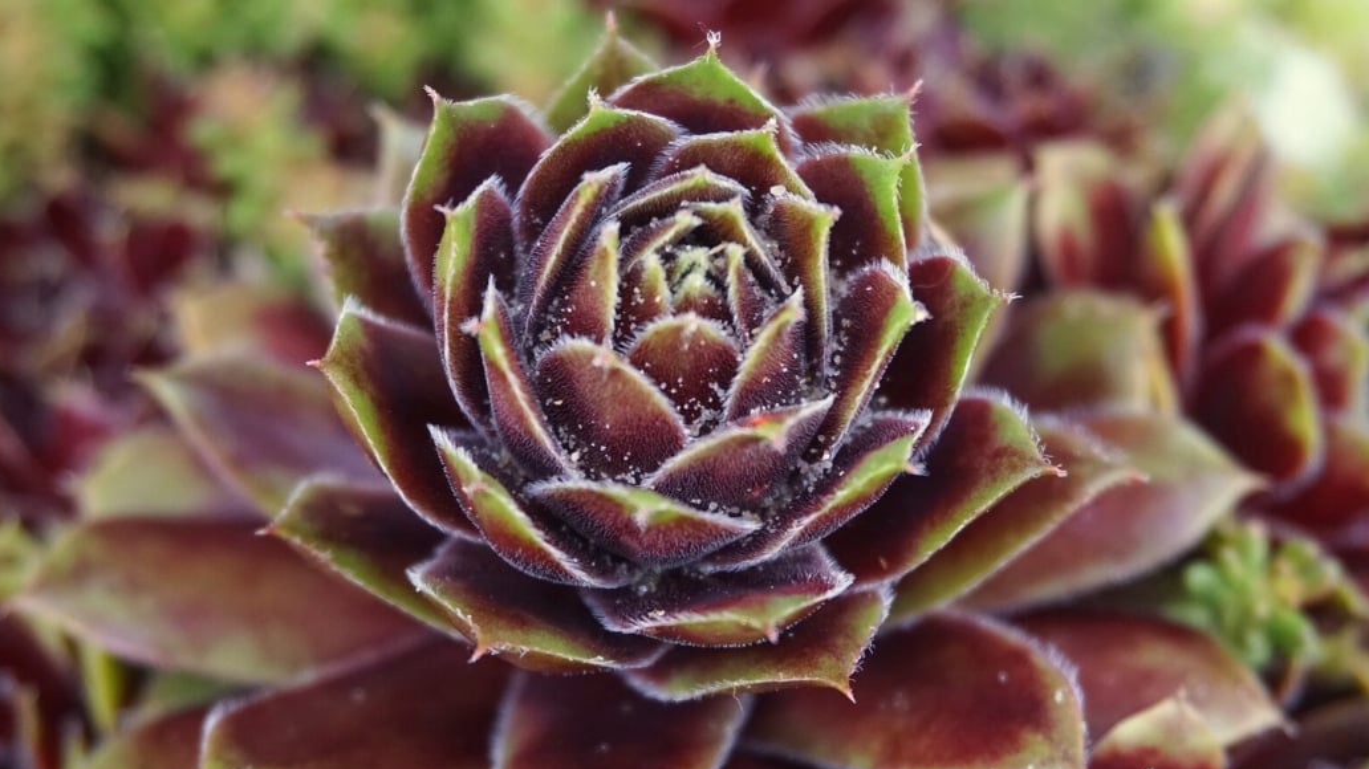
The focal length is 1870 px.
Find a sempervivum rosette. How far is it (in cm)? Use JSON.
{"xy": [653, 358], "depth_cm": 14.4}
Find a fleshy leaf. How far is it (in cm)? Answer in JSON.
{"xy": [207, 602], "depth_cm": 17.7}
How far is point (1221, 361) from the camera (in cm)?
20.1
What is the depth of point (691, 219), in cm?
14.6
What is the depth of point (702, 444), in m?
0.14
